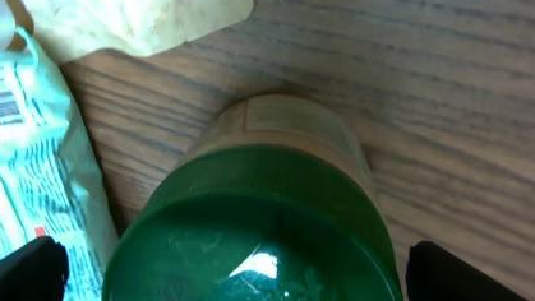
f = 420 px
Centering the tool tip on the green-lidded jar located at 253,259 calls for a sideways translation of 0.2 cm to the right.
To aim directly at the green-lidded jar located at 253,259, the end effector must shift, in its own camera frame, up.
